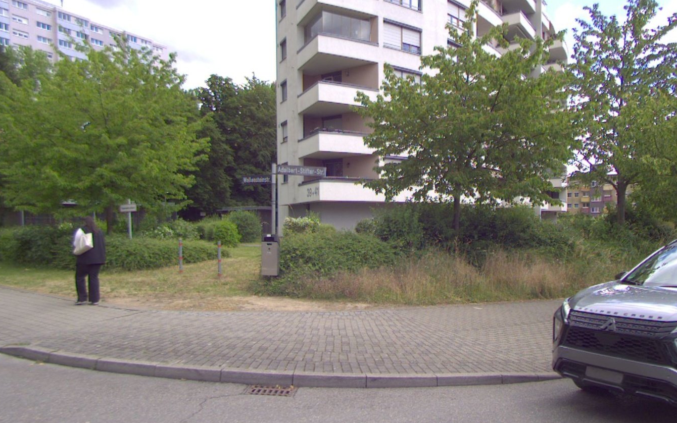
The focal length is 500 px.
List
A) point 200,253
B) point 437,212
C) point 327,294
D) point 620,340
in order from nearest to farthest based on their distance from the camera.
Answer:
point 620,340, point 327,294, point 437,212, point 200,253

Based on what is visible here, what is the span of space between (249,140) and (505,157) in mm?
52492

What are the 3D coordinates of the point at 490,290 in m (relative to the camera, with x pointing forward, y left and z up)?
(11.16, -3.48, -1.73)

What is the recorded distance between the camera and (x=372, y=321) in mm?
7849

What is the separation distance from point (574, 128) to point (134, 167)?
11.8 meters

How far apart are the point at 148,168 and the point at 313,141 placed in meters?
16.0

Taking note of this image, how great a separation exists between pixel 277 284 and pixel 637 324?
7201 millimetres

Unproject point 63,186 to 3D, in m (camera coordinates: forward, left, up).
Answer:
(14.69, 7.93, 0.68)

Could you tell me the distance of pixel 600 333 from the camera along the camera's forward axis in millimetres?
4751

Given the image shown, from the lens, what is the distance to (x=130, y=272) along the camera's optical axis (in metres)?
13.4

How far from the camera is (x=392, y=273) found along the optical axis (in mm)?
10941

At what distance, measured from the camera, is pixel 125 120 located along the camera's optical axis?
52.0 ft

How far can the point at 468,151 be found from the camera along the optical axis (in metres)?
13.1

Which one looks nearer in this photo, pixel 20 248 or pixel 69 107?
pixel 69 107

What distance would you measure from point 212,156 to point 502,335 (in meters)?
51.0

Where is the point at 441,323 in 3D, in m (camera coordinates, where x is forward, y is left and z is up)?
(7.99, -1.68, -1.76)

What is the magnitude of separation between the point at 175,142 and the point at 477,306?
33.6ft

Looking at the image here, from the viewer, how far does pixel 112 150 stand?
15.6 meters

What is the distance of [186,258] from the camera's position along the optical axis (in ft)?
51.4

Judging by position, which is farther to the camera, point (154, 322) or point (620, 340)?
point (154, 322)

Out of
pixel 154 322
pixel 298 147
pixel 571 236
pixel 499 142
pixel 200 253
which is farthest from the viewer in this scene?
pixel 298 147

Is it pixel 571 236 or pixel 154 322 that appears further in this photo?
pixel 571 236

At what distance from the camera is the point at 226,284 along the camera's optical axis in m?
11.5
